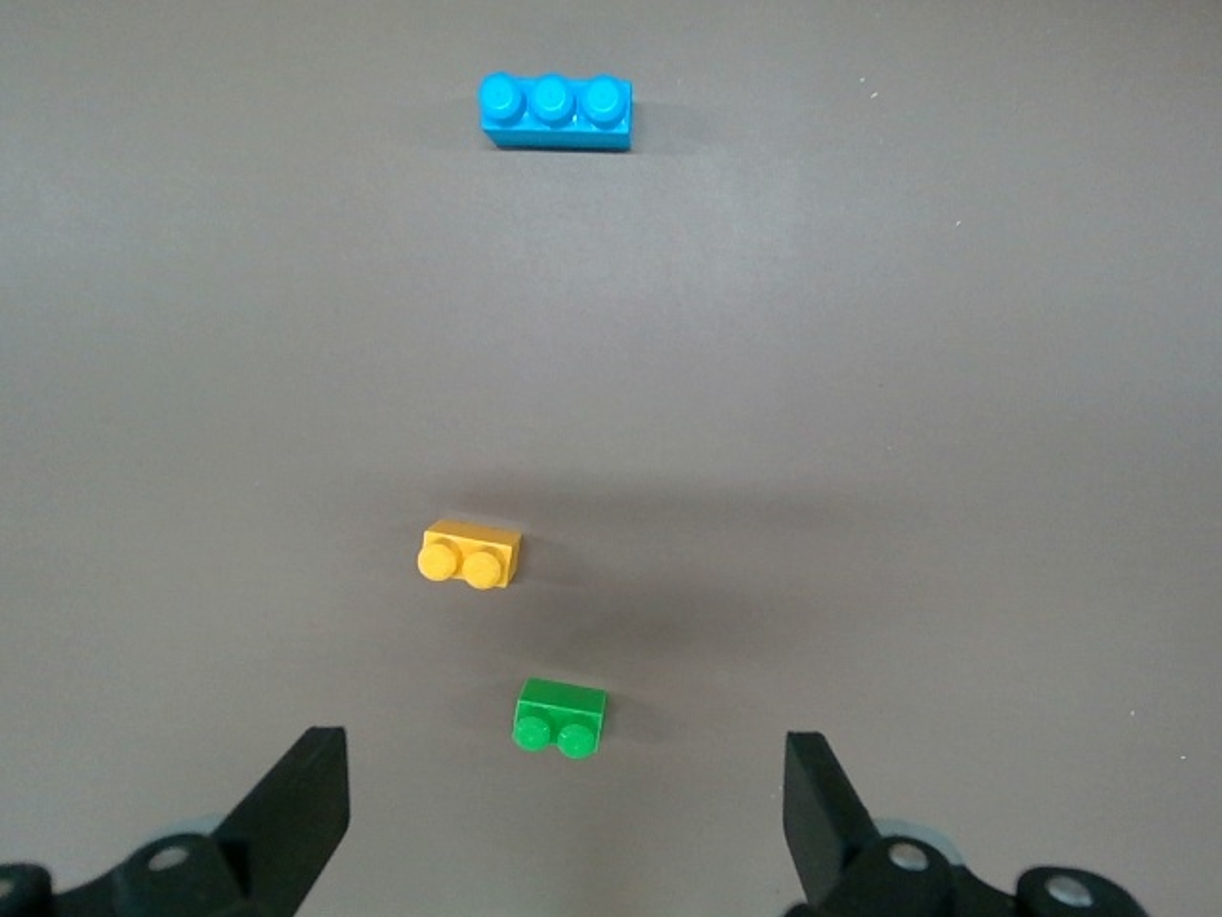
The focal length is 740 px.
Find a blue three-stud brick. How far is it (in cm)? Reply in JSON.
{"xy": [545, 113], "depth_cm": 45.3}
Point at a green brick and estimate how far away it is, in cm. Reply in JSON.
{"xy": [558, 715], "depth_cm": 52.9}
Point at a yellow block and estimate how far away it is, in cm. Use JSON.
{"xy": [468, 553], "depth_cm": 51.0}
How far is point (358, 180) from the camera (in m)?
0.511
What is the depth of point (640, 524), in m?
0.543
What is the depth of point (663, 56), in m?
0.488
